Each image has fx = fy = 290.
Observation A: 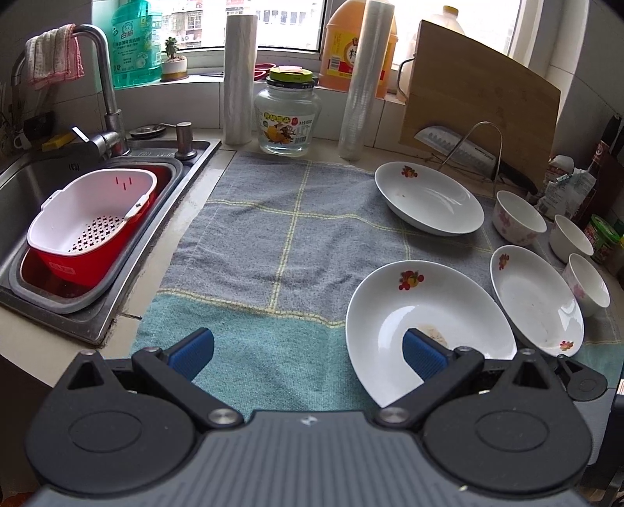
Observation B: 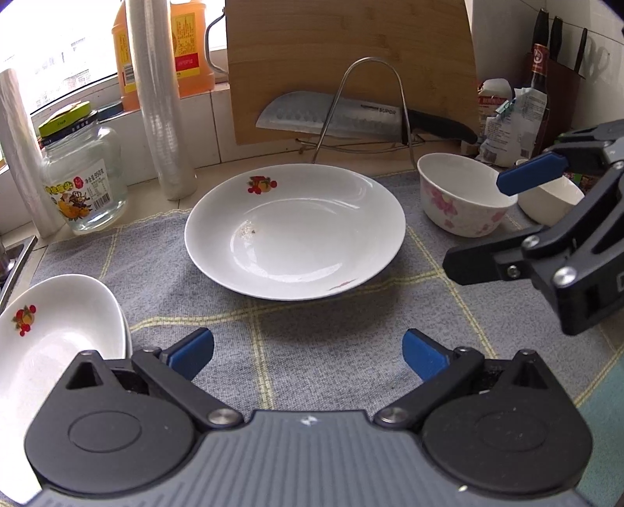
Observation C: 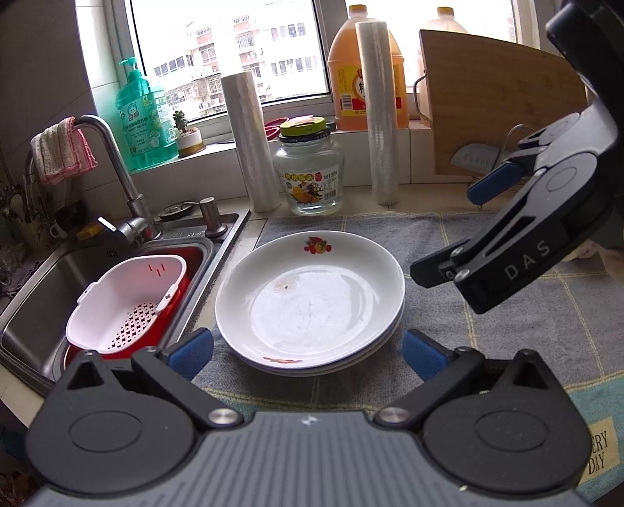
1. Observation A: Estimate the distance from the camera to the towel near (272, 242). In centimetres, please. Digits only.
32.5
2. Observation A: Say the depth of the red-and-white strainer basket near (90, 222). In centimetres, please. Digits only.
40.3
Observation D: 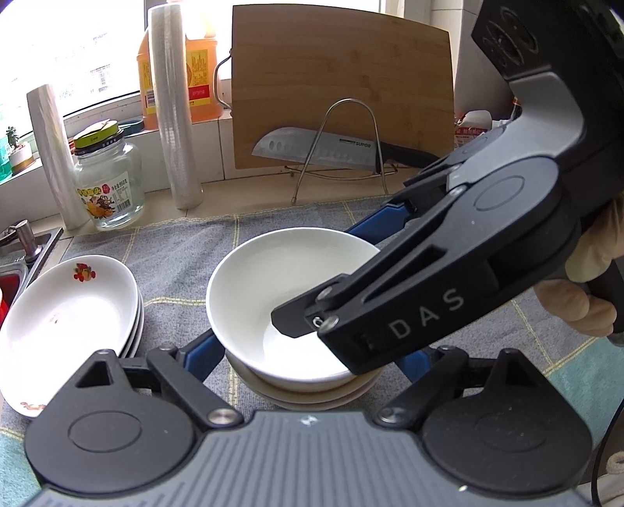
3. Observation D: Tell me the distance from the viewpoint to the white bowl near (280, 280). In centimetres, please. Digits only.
18.4
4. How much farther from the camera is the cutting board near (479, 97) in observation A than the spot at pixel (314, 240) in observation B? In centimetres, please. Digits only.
15.2
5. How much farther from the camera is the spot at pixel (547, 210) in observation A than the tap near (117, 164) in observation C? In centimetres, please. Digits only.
6.9
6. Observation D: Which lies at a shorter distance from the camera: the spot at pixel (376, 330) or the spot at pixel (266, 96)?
spot at pixel (376, 330)
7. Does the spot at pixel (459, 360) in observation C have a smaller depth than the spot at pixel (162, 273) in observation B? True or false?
true
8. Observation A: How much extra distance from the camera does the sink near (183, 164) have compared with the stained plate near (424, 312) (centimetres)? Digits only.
16.8
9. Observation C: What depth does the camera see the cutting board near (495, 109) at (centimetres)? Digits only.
34.5
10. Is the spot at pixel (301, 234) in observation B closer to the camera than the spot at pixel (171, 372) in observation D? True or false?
false
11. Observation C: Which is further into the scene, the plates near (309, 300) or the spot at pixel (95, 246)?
spot at pixel (95, 246)
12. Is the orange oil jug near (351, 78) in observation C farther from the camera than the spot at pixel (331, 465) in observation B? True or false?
true
